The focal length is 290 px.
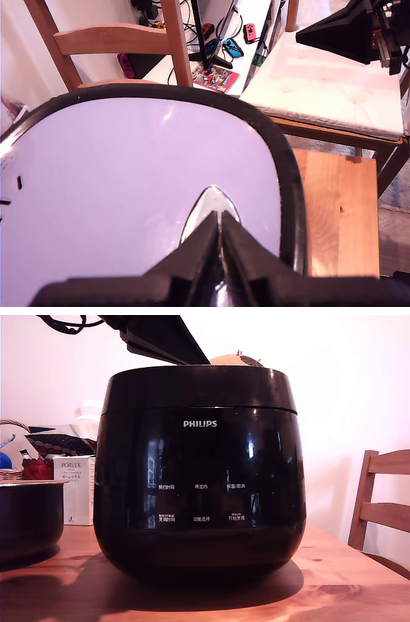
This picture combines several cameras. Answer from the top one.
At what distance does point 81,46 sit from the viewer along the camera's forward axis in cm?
64.0

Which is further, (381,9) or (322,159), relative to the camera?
(322,159)

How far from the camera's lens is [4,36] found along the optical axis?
60.2 centimetres

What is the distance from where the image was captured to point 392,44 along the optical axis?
0.300 metres

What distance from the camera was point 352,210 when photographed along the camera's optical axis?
382 mm

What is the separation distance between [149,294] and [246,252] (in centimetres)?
4.5

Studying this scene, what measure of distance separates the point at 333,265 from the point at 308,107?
595 millimetres

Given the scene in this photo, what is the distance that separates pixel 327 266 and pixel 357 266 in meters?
0.034

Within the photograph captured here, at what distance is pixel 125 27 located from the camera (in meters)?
0.589

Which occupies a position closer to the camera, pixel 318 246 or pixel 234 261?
pixel 234 261

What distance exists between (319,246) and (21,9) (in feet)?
2.439

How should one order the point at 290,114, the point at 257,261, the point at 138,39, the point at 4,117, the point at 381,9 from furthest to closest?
the point at 290,114
the point at 138,39
the point at 4,117
the point at 381,9
the point at 257,261

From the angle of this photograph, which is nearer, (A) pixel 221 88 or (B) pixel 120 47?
(B) pixel 120 47

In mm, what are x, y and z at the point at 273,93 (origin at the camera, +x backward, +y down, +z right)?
(-915, -187, 206)

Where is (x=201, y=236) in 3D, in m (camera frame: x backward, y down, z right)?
(-0.104, 0.031, -0.002)

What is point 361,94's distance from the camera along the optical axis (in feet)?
2.809

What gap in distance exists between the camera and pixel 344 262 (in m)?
0.346

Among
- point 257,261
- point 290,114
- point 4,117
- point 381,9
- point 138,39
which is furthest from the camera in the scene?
point 290,114

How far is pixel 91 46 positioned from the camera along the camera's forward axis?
0.638 m

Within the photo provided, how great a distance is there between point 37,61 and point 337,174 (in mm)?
692

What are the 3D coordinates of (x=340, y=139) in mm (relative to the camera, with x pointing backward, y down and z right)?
(-837, -35, 383)

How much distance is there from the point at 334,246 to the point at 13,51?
715mm

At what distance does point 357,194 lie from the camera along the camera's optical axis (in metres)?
0.393
